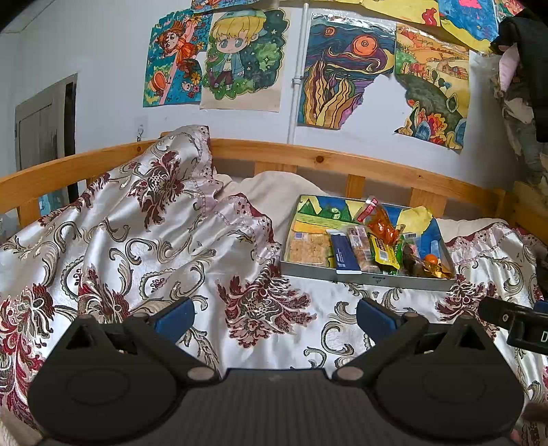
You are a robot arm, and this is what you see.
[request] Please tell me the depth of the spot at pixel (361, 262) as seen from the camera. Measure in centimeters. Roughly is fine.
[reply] approx. 44 centimeters
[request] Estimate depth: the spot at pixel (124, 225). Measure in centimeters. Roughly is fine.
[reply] approx. 33 centimeters
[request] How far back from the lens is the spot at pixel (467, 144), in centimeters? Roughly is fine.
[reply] approx. 57 centimeters
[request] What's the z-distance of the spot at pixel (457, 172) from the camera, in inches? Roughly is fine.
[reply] approx. 24 inches
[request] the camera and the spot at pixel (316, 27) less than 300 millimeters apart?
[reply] nope
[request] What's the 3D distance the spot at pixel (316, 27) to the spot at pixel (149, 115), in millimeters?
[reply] approx. 617 millimeters
